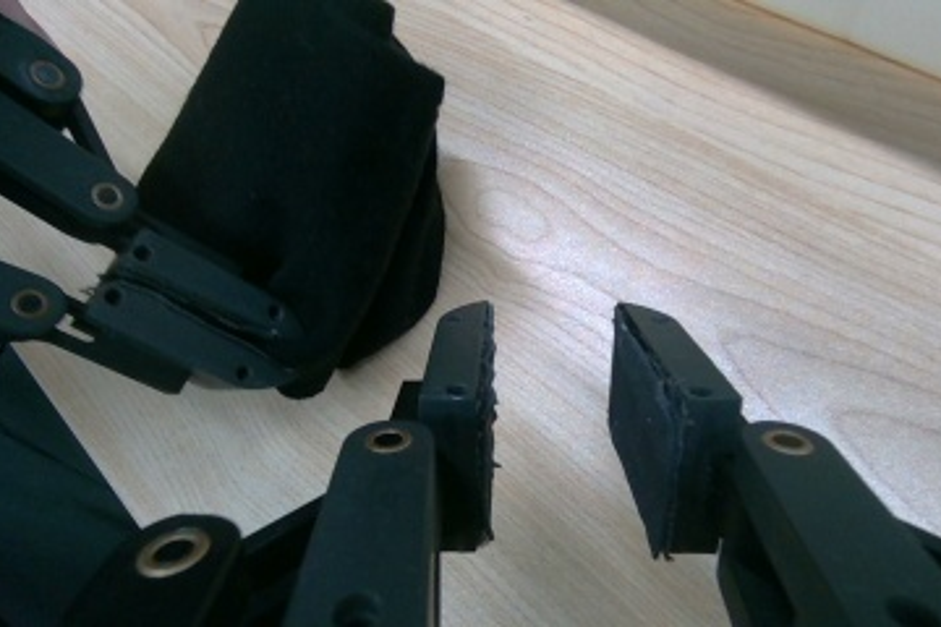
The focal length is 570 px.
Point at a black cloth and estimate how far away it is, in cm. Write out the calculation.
Pixel: (291, 173)
Edge pixels: (217, 42), (422, 313)
Span in the image = √((422 − 217)² + (313 − 42)²) = 340 px
Physical span ≈ 7.7 cm
Depth = focal length × physical span ÷ span in the image = 570 × 7.7 ÷ 340 = 12.9 cm
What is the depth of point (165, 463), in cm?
15.9
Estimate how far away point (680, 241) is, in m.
0.147
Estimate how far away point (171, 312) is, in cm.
11.0
